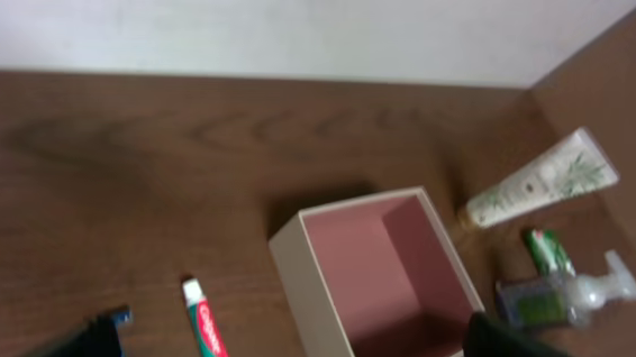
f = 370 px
From the camera's view, to sweep the white cap at (191, 285) away from the gripper, do you sweep to the right?
No.
Suppose a robot must pull the white cap at (191, 285), not push it, so it ends up further off-centre in the image. Which side of the white cap at (191, 285) should the gripper hold, right or left?
Left.
